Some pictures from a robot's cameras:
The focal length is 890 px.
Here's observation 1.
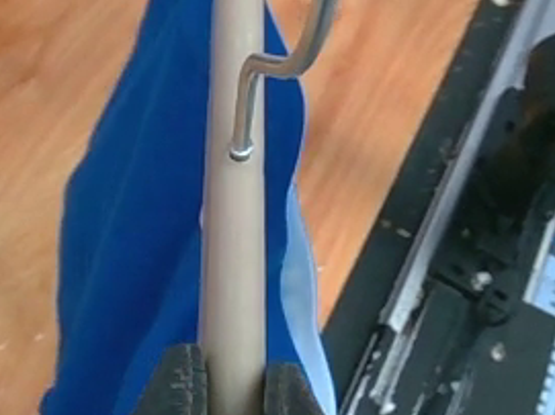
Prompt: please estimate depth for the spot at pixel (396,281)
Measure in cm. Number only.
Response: 60.6

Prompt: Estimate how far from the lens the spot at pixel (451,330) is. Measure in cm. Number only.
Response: 59.4

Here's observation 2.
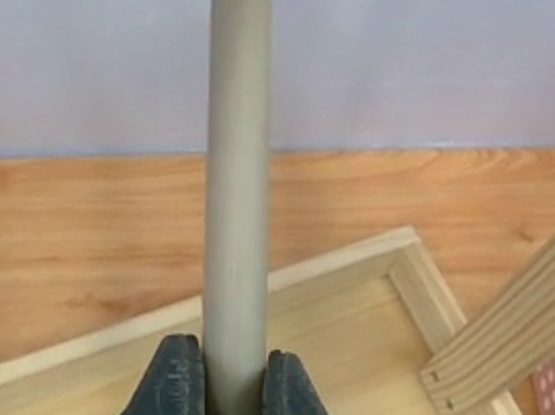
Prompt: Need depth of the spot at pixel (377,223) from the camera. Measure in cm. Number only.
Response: 71.8

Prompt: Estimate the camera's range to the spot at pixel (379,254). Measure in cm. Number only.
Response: 64.6

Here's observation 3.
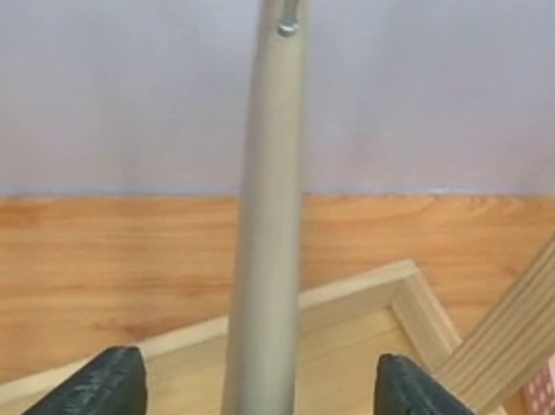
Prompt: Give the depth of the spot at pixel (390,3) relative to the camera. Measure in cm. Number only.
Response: 64.3

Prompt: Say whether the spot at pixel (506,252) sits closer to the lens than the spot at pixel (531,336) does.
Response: no

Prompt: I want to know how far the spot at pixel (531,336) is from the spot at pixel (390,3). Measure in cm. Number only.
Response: 25.8

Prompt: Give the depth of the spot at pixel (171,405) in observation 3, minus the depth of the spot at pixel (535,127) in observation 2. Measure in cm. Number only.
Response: -10.5

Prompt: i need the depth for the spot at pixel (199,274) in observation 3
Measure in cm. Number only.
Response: 73.6

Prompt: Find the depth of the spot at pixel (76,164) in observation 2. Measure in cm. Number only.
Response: 70.8

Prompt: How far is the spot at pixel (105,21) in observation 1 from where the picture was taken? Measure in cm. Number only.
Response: 62.5

